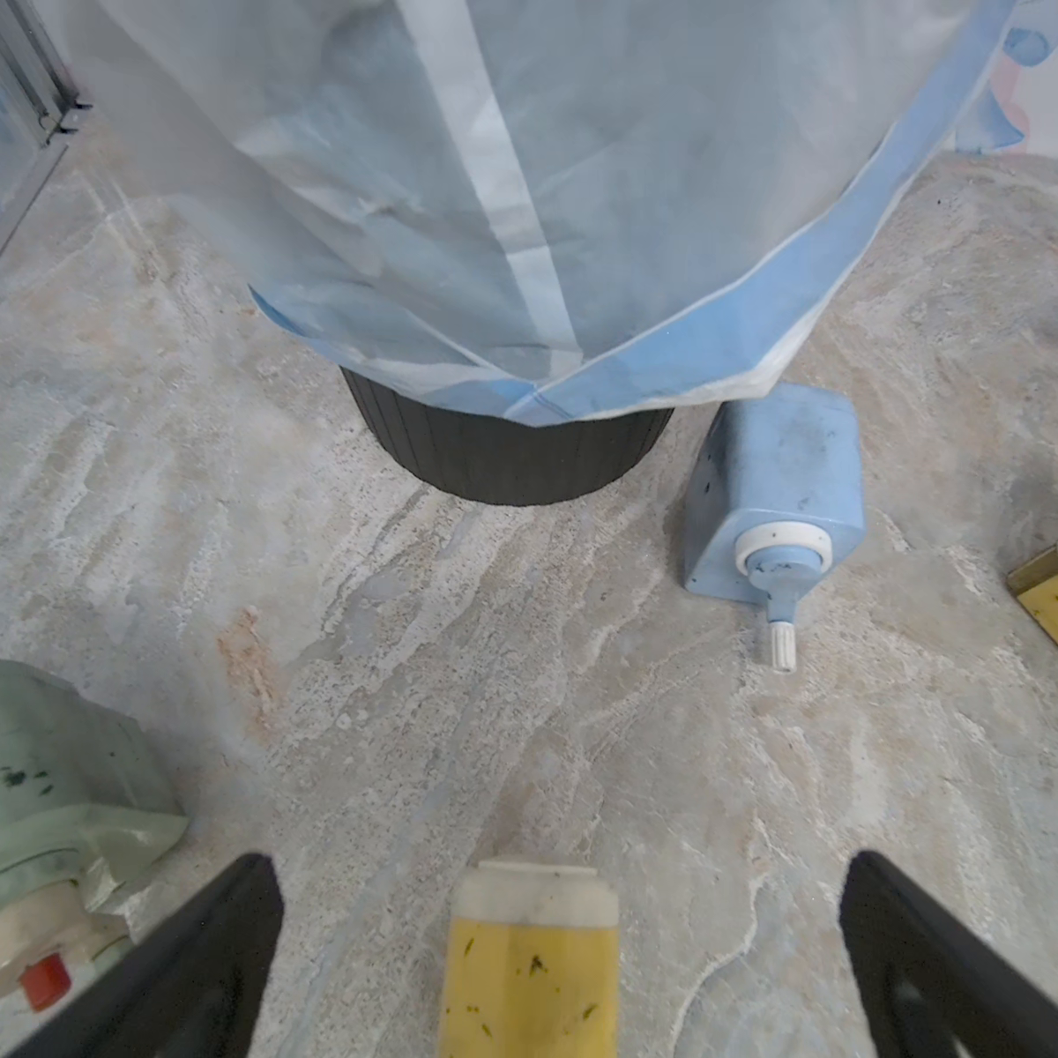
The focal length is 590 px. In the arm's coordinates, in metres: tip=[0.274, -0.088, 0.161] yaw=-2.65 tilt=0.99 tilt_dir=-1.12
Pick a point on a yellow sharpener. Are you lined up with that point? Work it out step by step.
Yellow sharpener: at (529, 962)
Spot straight below the gripper: (545, 883)
Offset right in the image ~ -0.004 m
Offset up in the image ~ -0.016 m
Image right, in the arm's axes = (cos(yaw), sin(yaw)) = (cos(-2.65), sin(-2.65)) = (-0.882, -0.472)
Image up, in the arm's axes = (-sin(yaw), cos(yaw)) = (0.472, -0.882)
Move = offset right * image right + offset up * image up = -0.004 * (-0.882, -0.472) + (-0.016) * (0.472, -0.882) = (-0.004, 0.016) m
Target = tip + move = (0.274, -0.088) + (-0.004, 0.016) = (0.270, -0.072) m
Length of the move = sqrt((-0.004)**2 + 0.016**2) = 0.016 m
Lined up (within 0.02 m)? 0.016 < 0.02, so yes
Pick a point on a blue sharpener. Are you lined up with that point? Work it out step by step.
Blue sharpener: at (784, 487)
Spot straight below the gripper: (545, 883)
Offset right in the image ~ 0.087 m
Offset up in the image ~ 0.121 m
Image right, in the arm's axes = (cos(yaw), sin(yaw)) = (cos(-2.65), sin(-2.65)) = (-0.882, -0.472)
Image up, in the arm's axes = (-sin(yaw), cos(yaw)) = (0.472, -0.882)
Move = offset right * image right + offset up * image up = 0.087 * (-0.882, -0.472) + 0.121 * (0.472, -0.882) = (-0.020, -0.148) m
Target = tip + move = (0.274, -0.088) + (-0.020, -0.148) = (0.254, -0.236) m
Length of the move = sqrt((-0.020)**2 + (-0.148)**2) = 0.149 m
Lined up (within 0.02 m)? 0.149 >= 0.02, so no
